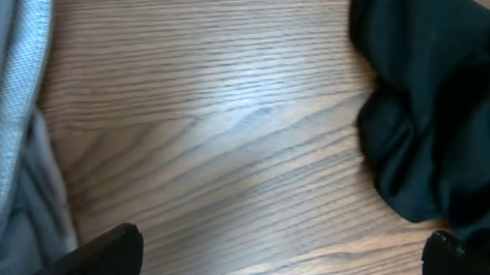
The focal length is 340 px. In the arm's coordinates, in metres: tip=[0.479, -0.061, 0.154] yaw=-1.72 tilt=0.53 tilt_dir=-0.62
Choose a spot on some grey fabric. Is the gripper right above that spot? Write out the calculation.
Grey fabric: at (11, 224)
Going straight down, the gripper lands at: (228, 170)
Error right in the image ≈ -0.113 m
Error up in the image ≈ -0.018 m
Image right, in the arm's axes = (cos(yaw), sin(yaw)) = (cos(-1.72), sin(-1.72)) = (-0.149, -0.989)
Image up, in the arm's axes = (-sin(yaw), cos(yaw)) = (0.989, -0.149)
Move = error right × image right + error up × image up = -0.113 × (-0.149, -0.989) + (-0.018) × (0.989, -0.149) = (-0.001, 0.114) m
New position = tip + move = (0.479, -0.061) + (-0.001, 0.114) = (0.478, 0.053) m
Length of the move = √((-0.001)² + 0.114²) = 0.114 m
Lined up (within 0.02 m)? 0.114 ≥ 0.02, so no
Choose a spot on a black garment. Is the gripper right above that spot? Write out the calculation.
Black garment: at (487, 127)
Going straight down, the gripper lands at: (228, 170)
Error right in the image ≈ 0.158 m
Error up in the image ≈ 0.034 m
Image right, in the arm's axes = (cos(yaw), sin(yaw)) = (cos(-1.72), sin(-1.72)) = (-0.149, -0.989)
Image up, in the arm's axes = (-sin(yaw), cos(yaw)) = (0.989, -0.149)
Move = error right × image right + error up × image up = 0.158 × (-0.149, -0.989) + 0.034 × (0.989, -0.149) = (0.010, -0.161) m
New position = tip + move = (0.479, -0.061) + (0.010, -0.161) = (0.489, -0.222) m
Length of the move = √(0.010² + (-0.161)²) = 0.161 m
Lined up (within 0.02 m)? 0.161 ≥ 0.02, so no
